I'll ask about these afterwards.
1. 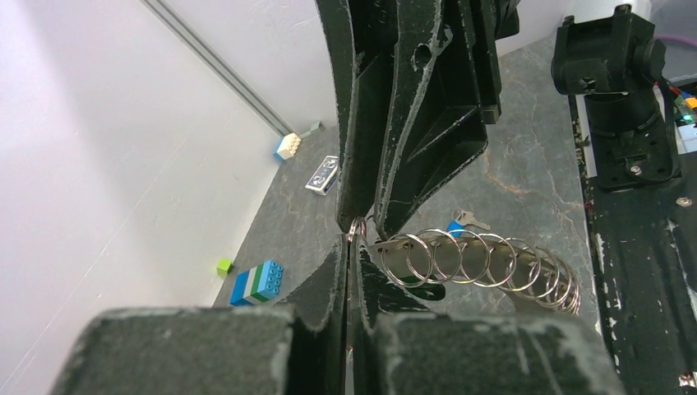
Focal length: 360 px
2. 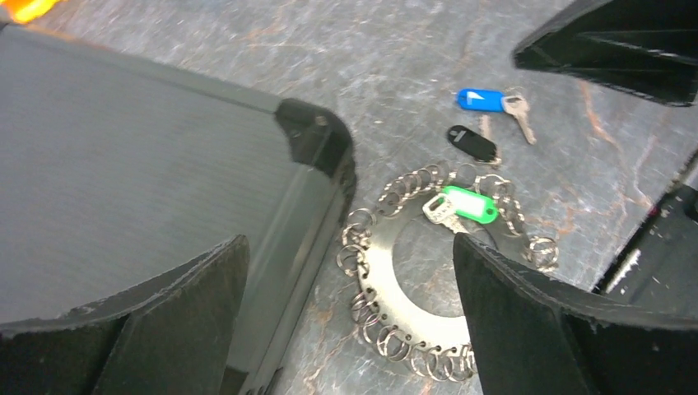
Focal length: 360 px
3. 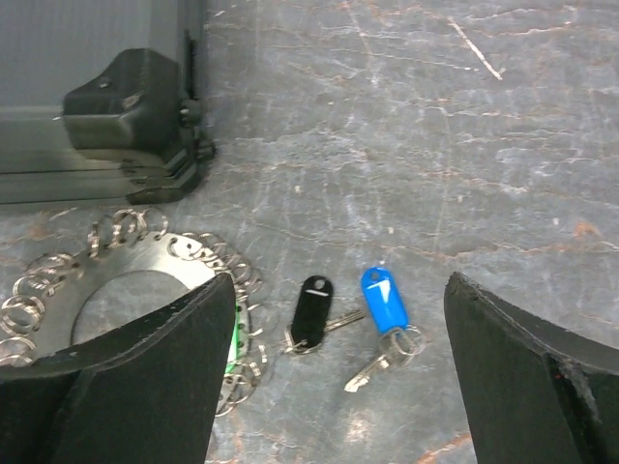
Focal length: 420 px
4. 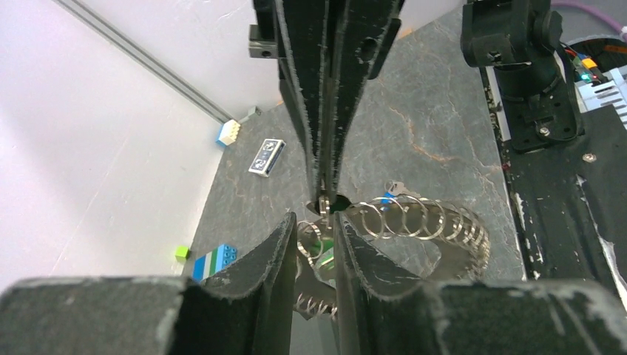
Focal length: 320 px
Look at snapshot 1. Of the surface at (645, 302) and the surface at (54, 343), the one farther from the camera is the surface at (54, 343).
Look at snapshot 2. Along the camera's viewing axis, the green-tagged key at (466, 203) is 11.6 inches out.
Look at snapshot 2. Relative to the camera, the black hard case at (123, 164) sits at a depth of 8.5 inches.
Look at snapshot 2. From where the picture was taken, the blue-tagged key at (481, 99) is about 13.1 inches away.
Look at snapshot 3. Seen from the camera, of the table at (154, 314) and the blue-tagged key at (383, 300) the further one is the blue-tagged key.
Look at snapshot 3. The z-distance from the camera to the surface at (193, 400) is 4.3 inches.
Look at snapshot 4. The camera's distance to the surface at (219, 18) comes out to 28.8 inches.
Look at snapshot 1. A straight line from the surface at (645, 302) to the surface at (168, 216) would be 31.4 inches long.
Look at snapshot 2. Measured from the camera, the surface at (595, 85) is 13.3 inches away.
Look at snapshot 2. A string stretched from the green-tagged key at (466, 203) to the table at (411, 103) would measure 4.4 inches.
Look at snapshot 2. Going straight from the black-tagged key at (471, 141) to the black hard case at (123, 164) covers 10.6 inches.
